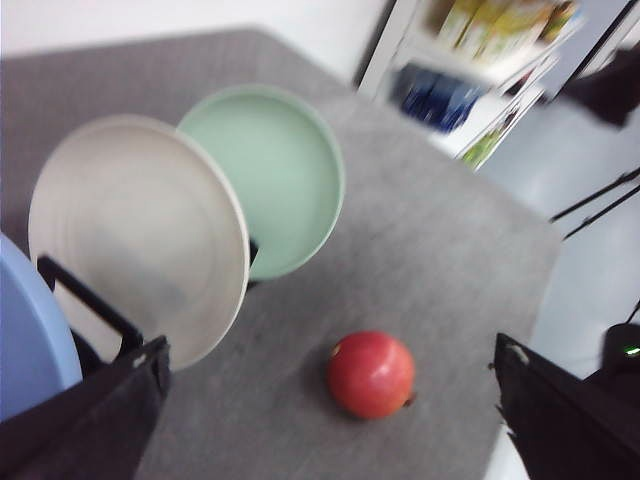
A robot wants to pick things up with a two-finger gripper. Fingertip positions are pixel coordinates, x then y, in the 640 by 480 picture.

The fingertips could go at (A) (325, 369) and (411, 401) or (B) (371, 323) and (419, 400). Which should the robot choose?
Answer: A

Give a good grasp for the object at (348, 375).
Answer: [[326, 365], [412, 394]]

